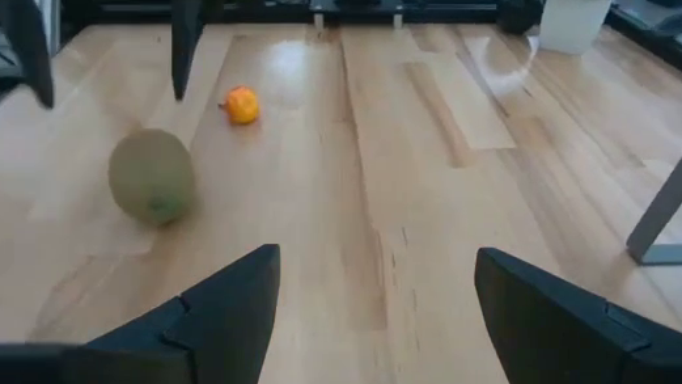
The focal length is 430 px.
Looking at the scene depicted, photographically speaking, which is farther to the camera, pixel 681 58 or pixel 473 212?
pixel 681 58

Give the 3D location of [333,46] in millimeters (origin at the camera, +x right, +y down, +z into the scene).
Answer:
(-9, -176, 519)

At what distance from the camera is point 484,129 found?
14.92 inches

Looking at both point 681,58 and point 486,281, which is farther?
point 681,58

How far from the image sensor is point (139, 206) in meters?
0.258

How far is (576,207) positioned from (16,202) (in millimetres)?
391

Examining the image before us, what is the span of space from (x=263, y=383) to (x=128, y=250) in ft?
0.410

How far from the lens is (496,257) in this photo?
3.88 inches

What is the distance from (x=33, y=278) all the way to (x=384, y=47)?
0.421m

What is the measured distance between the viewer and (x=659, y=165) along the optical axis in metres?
0.339

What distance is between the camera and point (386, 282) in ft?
0.816

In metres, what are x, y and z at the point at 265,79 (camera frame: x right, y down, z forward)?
(-0.079, -0.117, 0.449)

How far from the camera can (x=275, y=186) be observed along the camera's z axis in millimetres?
314

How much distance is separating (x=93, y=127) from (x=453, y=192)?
308 millimetres

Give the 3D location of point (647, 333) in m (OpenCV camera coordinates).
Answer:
(0.047, 0.022, 0.065)

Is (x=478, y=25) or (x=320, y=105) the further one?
(x=478, y=25)

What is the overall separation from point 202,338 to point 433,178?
0.910 ft

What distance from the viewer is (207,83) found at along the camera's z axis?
442mm

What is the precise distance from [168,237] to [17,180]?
14.1cm

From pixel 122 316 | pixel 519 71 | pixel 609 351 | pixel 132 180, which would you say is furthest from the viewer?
pixel 519 71

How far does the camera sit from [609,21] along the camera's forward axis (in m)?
0.593

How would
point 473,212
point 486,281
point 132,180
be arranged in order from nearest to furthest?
point 486,281, point 132,180, point 473,212

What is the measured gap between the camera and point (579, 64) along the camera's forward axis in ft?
1.603
